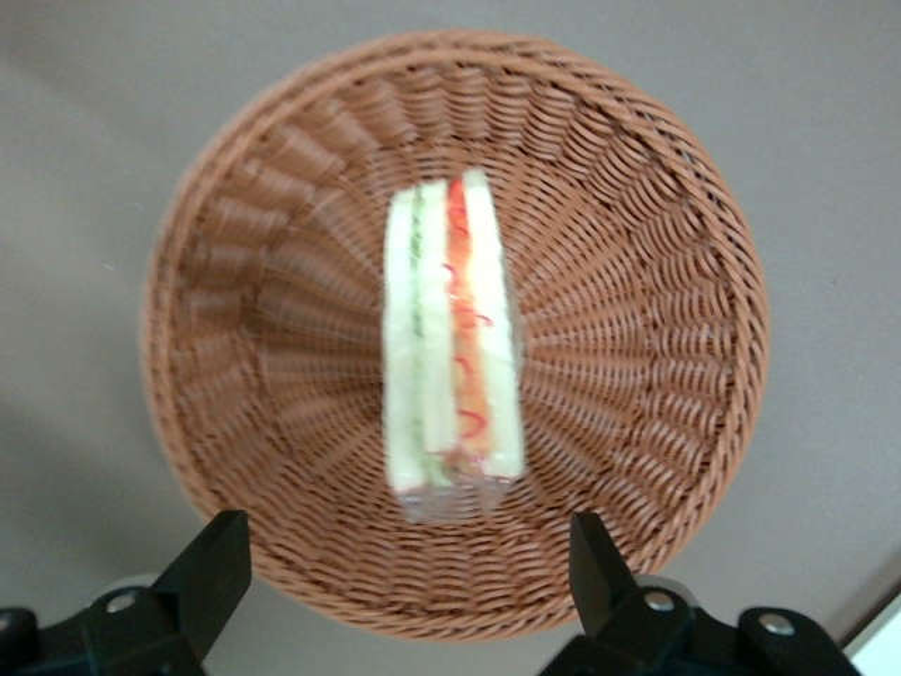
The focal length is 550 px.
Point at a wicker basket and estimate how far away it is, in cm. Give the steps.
Position in the image: (282, 213)
Edges: (184, 488), (722, 183)
Apparent size = sqrt((722 - 184)^2 + (488 - 183)^2) = 618 px
Actual size ≈ 28.9 cm
Depth = focal length * actual size / apparent size = 550 * 28.9 / 618 = 25.7 cm
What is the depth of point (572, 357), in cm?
29.4
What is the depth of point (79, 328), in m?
0.306
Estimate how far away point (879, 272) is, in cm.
30.3
